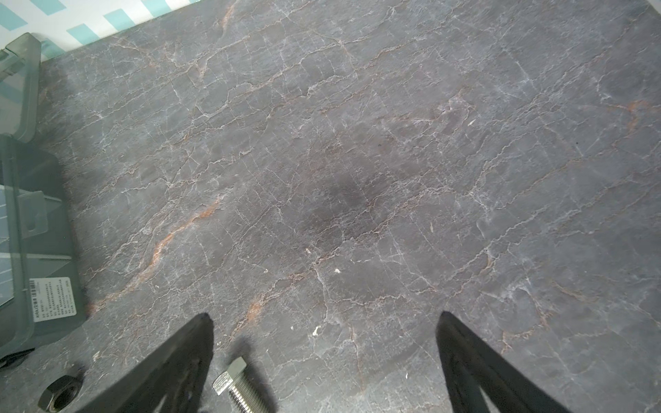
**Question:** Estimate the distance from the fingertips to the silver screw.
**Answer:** 12.5 centimeters

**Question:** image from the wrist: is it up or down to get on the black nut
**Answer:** down

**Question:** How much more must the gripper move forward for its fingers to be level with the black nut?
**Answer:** 4.3 centimeters

